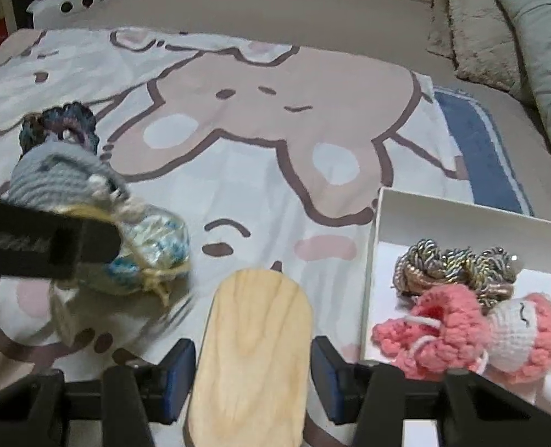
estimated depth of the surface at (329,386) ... 4.2 in
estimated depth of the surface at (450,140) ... 16.1 in
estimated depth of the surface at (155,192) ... 13.2 in
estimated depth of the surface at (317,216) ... 12.7 in
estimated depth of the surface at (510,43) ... 23.5 in
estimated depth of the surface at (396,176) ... 14.3 in
